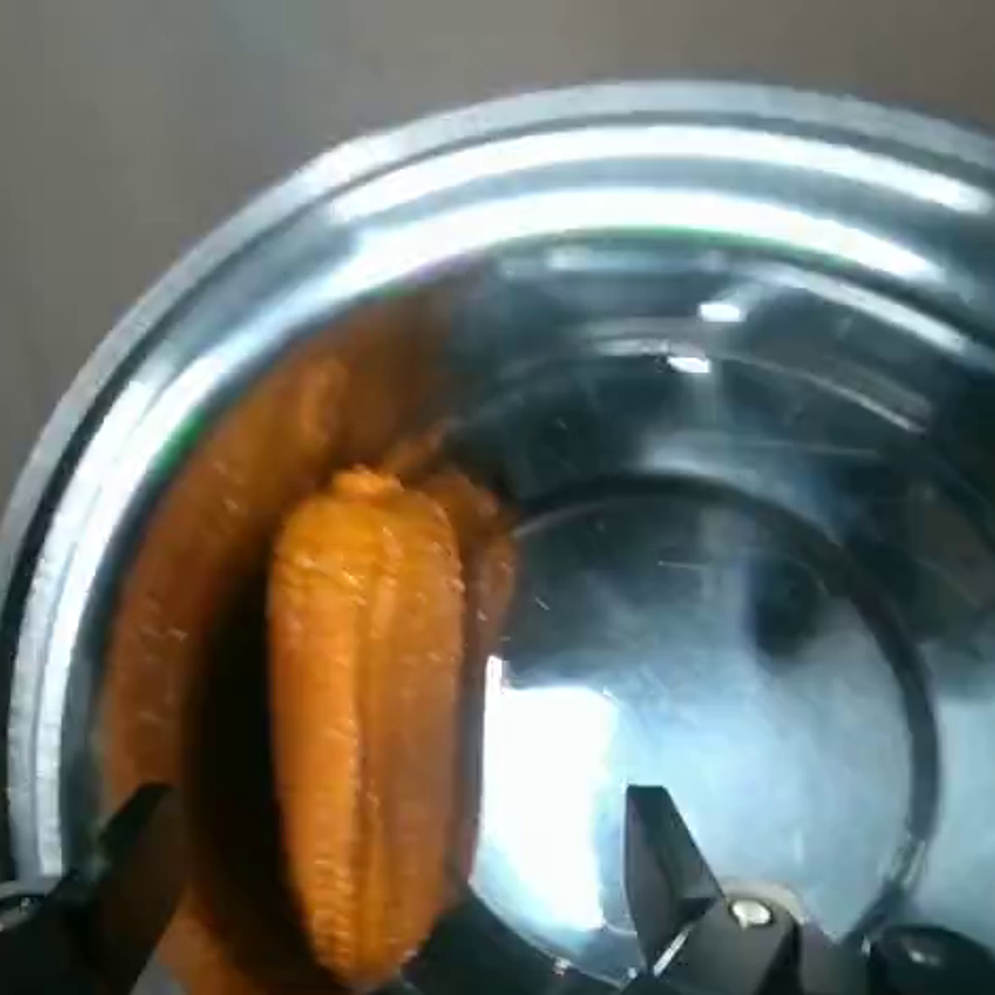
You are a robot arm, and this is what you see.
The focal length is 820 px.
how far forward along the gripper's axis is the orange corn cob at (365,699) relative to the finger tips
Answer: 3.6 cm
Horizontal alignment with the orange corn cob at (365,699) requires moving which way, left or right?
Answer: left
